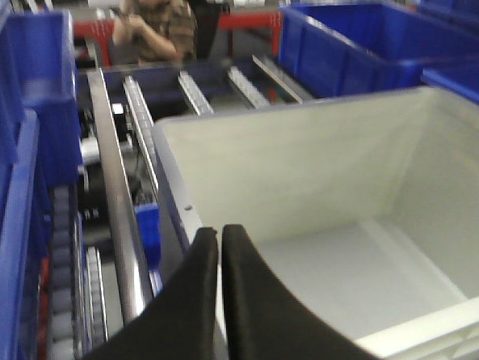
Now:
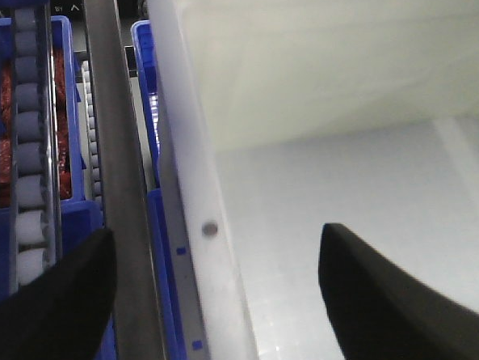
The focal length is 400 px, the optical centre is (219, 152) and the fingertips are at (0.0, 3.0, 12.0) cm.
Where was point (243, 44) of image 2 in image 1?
[206, 161]
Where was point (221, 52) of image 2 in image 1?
[195, 169]
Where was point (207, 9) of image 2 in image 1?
[183, 143]
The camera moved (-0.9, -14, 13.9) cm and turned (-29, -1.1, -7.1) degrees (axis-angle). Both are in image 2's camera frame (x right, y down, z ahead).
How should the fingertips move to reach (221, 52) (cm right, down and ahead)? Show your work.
Match in image 1: (195, 169)
Lens distortion: small
With the camera's turn undone = (195, 169) rotated by (29, 1.1, 7.1) degrees = (212, -51)
Shift in y = -51 − 52 = -103 px
Pixels from centre = -51 − 152 = -203 px
Depth = (focal length × move down − pixels from centre × move ahead) ÷ shift = (400 × (-14) − (-203) × 13.9) ÷ (-103) = (-5600 − (-2821.7)) ÷ (-103) = -2778.3 ÷ (-103) = 27.0 cm
Right of the camera = (x − centre x) × depth ÷ focal length = (221 − 219) × 27.0 ÷ 400 = 0.1 cm
Down from the camera = (y − centre y) × depth ÷ focal length = (52 − 152) × 27.0 ÷ 400 = -6.8 cm
Offset = (right, down, depth) − fingertips = (0.1, -6.8, 27.0) − (0.0, 3.0, 12.0) = (0.1, -9.8, 15.0) cm
Would the fingertips close on that exact spot? no
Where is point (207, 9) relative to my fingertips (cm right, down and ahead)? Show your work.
Match in image 1: (183, 143)
Lens distortion: small
With the camera's turn undone = (183, 143) rotated by (29, 1.1, 7.1) degrees = (201, -86)
Shift in y = -86 − 9 = -95 px
Pixels from centre = -86 − 152 = -238 px
Depth = (focal length × move down − pixels from centre × move ahead) ÷ shift = (400 × (-14) − (-238) × 13.9) ÷ (-95) = (-5600 − (-3308.2)) ÷ (-95) = -2291.8 ÷ (-95) = 24.1 cm
Right of the camera = (x − centre x) × depth ÷ focal length = (207 − 219) × 24.1 ÷ 400 = -0.7 cm
Down from the camera = (y − centre y) × depth ÷ focal length = (9 − 152) × 24.1 ÷ 400 = -8.6 cm
Offset = (right, down, depth) − fingertips = (-0.7, -8.6, 24.1) − (0.0, 3.0, 12.0) = (-0.7, -11.6, 12.1) cm
Would the fingertips close on that exact spot? no
